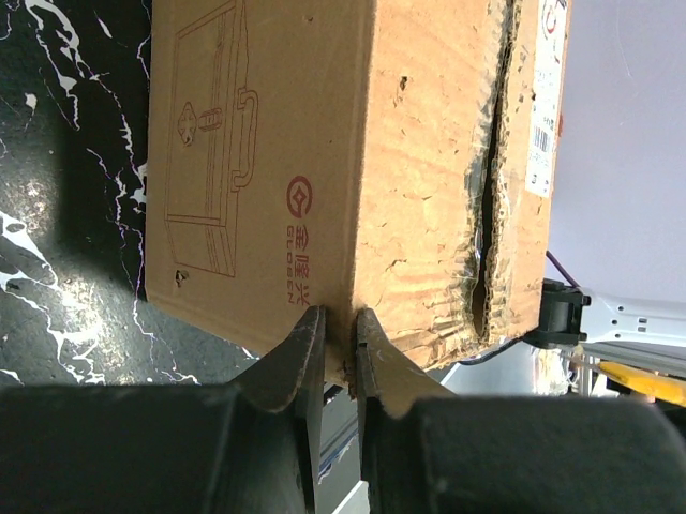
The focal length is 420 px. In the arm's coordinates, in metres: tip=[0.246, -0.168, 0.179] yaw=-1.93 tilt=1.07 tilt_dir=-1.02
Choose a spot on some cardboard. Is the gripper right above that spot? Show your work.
Cardboard: pixel (322, 161)
Going straight down, the gripper lands at: (246, 294)
Offset right in the image: about -0.003 m
Offset up in the image: about 0.053 m
Image right, in the arm's axes = (cos(yaw), sin(yaw)) = (cos(-1.93), sin(-1.93)) = (-0.352, -0.936)
Image up, in the arm's axes = (-sin(yaw), cos(yaw)) = (0.936, -0.352)
Move = offset right * image right + offset up * image up = -0.003 * (-0.352, -0.936) + 0.053 * (0.936, -0.352) = (0.051, -0.016) m
Goal = tip + move = (0.246, -0.168) + (0.051, -0.016) = (0.297, -0.184) m
Length of the move = sqrt(0.051^2 + (-0.016)^2) = 0.053 m
Lined up (within 0.02 m)? 0.053 >= 0.02, so no
